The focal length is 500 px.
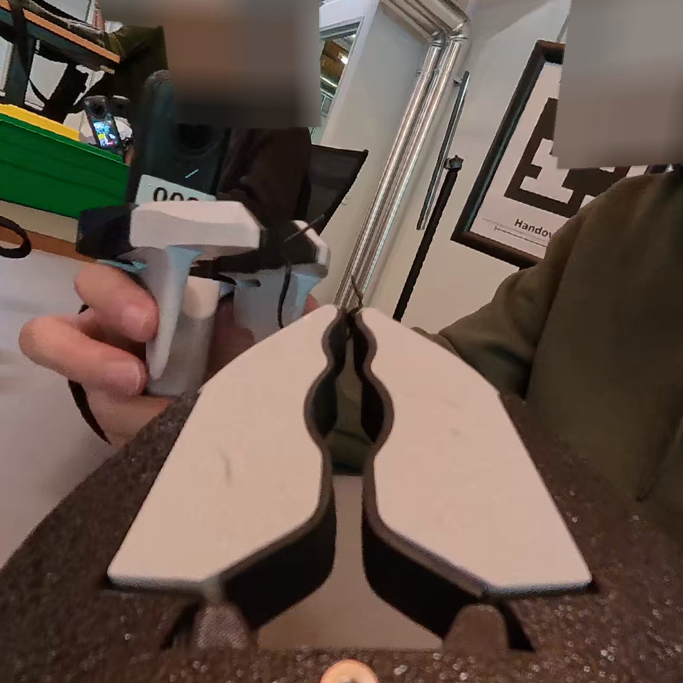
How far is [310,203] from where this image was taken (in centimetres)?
136.5

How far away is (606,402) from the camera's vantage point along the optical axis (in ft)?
1.21

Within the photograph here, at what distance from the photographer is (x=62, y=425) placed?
0.28 metres

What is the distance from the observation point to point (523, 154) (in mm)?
760

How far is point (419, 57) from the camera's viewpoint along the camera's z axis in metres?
4.14

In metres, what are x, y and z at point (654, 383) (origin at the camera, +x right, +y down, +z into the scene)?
(0.226, 0.031, 0.350)

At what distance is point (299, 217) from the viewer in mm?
1333

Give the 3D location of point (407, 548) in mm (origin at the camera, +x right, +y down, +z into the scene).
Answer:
(9, 28, 67)

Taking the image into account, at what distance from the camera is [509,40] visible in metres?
3.55

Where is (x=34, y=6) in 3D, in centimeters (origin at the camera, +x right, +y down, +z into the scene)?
(-135.6, -148.2, 227.4)

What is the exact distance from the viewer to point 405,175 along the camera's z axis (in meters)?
4.03

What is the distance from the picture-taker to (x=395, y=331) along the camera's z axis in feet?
0.37
